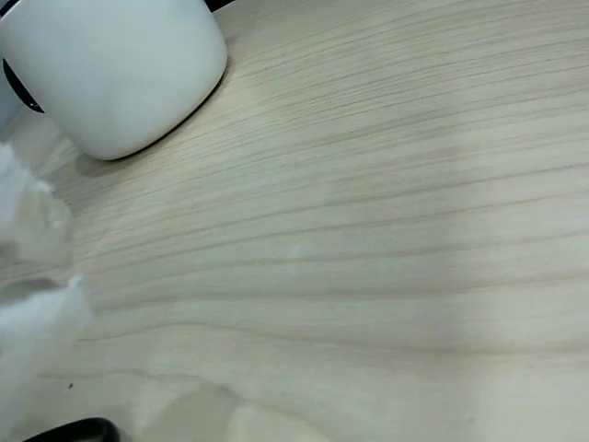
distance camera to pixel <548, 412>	2.8 inches
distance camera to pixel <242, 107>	7.5 inches
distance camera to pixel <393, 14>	7.3 inches
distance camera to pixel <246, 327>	4.6 inches
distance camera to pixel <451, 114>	5.1 inches
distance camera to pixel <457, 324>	3.6 inches
